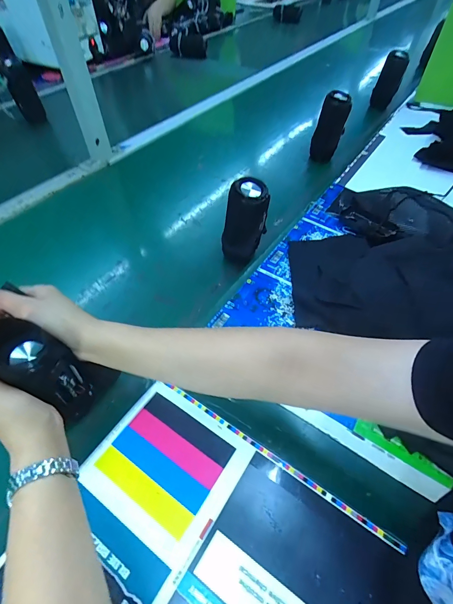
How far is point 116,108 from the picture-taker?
3.965ft

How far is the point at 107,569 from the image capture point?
12.28 inches

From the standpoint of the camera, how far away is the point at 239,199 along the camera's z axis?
18.96 inches

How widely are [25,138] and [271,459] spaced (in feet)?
3.297

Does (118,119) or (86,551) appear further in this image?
(118,119)

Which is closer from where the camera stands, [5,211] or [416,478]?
[416,478]

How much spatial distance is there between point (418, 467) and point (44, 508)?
0.386 meters

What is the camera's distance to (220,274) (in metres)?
0.589

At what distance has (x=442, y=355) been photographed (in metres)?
0.231

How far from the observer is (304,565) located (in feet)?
1.029

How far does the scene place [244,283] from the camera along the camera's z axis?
0.548 meters

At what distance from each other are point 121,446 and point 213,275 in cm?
32.7

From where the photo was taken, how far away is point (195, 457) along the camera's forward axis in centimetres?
37.5

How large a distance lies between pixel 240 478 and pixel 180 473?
69mm

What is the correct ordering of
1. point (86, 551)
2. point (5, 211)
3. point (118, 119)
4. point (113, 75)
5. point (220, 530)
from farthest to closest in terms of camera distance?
point (118, 119) > point (113, 75) > point (5, 211) > point (220, 530) > point (86, 551)

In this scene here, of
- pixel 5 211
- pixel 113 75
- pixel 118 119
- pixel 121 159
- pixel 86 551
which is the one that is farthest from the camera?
pixel 118 119

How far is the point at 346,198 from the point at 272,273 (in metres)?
0.280

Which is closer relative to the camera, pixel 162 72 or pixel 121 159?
pixel 121 159

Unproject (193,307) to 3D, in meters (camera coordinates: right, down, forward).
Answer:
(-0.056, 0.010, 0.542)

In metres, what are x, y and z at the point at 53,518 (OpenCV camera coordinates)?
(-0.136, 0.170, 0.251)

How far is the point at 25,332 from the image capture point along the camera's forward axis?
30.1 centimetres

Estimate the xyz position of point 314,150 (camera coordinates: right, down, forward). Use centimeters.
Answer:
(24.5, -42.4, 89.0)

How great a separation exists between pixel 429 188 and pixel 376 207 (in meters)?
0.281
